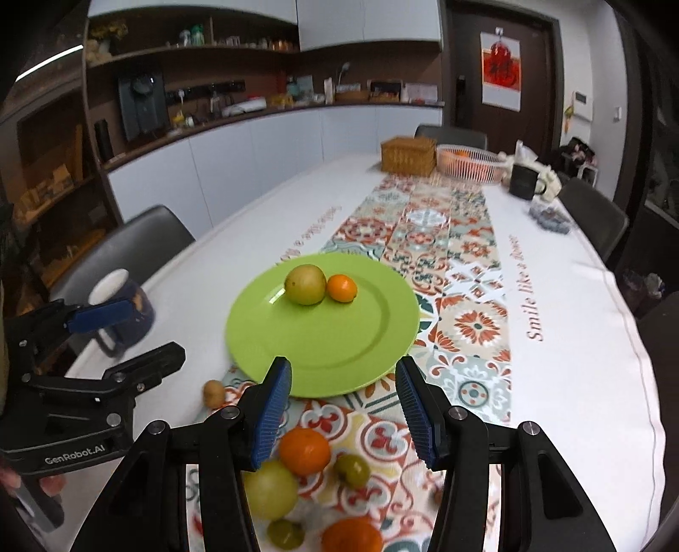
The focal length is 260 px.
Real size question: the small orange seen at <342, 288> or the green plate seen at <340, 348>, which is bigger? The green plate.
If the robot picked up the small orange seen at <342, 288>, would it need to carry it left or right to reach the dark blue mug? Left.
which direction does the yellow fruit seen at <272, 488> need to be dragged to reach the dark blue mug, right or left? Left.
